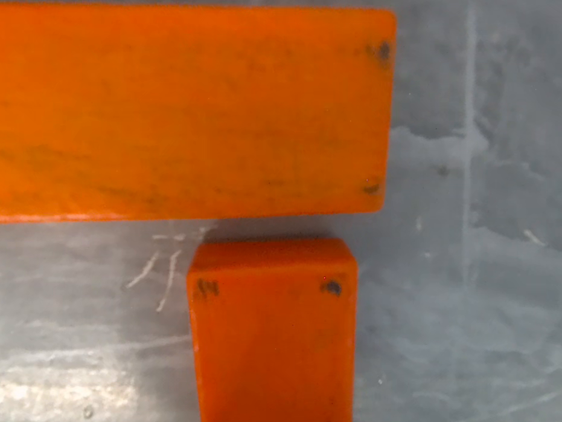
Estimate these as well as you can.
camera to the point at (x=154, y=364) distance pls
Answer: Estimated at 86 millimeters.
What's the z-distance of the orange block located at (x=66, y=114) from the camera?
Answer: Estimated at 61 millimeters.
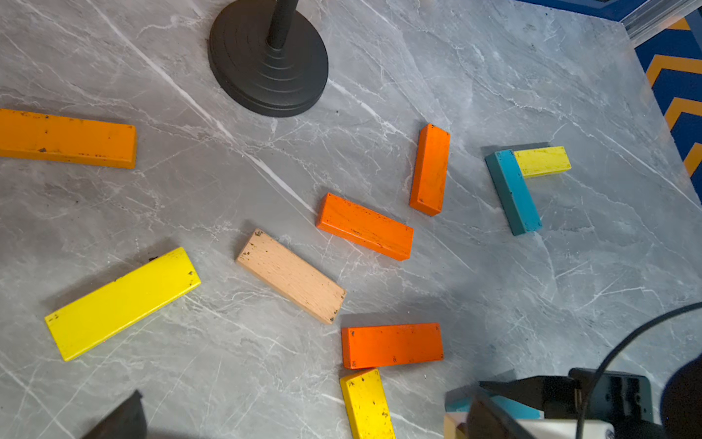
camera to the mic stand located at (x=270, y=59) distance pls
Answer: Estimated at 292 millimeters.
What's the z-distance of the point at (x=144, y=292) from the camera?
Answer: Estimated at 206 millimeters.
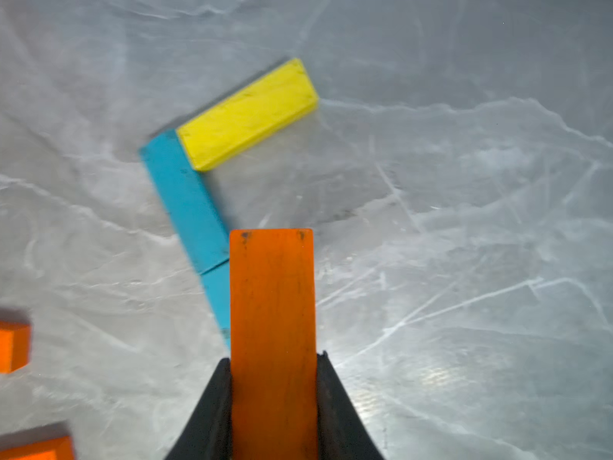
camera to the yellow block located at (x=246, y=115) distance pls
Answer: Estimated at 161 millimeters.
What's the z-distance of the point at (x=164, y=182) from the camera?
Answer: Estimated at 160 millimeters.
